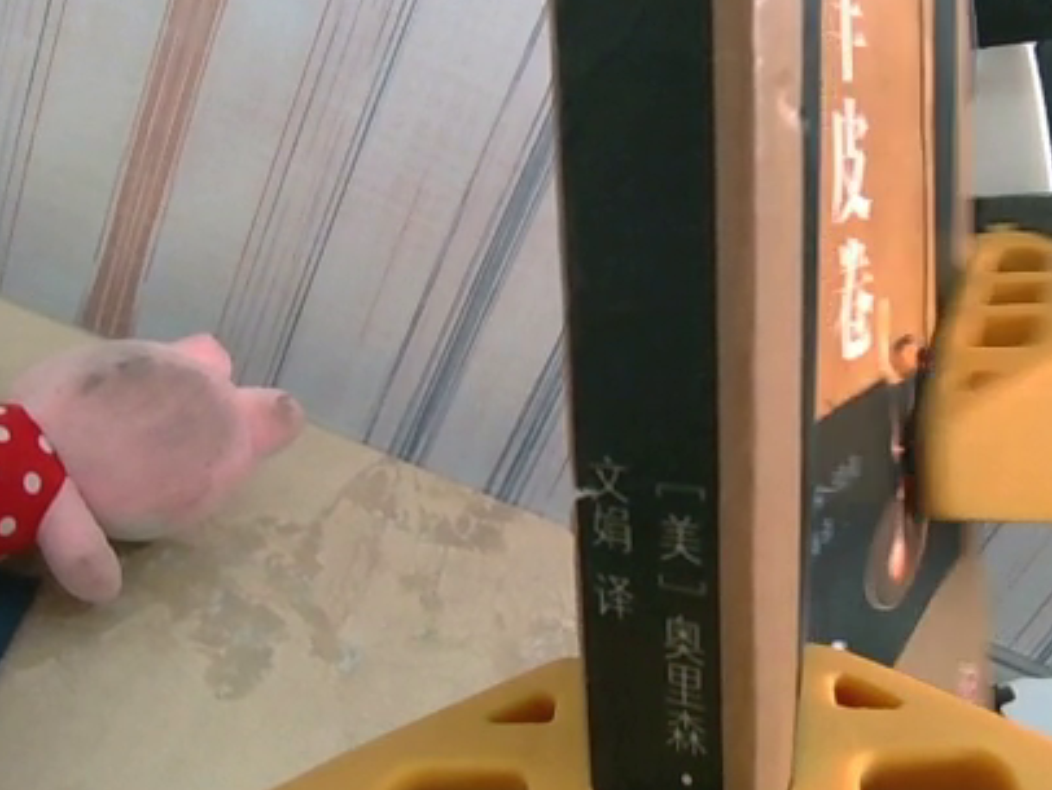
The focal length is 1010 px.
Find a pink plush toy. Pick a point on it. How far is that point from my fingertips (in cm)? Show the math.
Where the fingertips would meet: pixel (684, 698), depth ≈ 9.4 cm
Pink plush toy: pixel (120, 439), depth ≈ 45.8 cm
Ahead = object depth - fingertip depth = 45.8 - 9.4 = 36.4 cm
Right of the fingertips ≈ -25.4 cm
Down from the fingertips ≈ 1.5 cm
Distance = √(ahead² + right² + down²) = √(36.4² + (-25.4)² + 1.5²) = 44.4 cm
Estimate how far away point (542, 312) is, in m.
0.687
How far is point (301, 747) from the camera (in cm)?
44.7
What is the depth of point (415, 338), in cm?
69.4
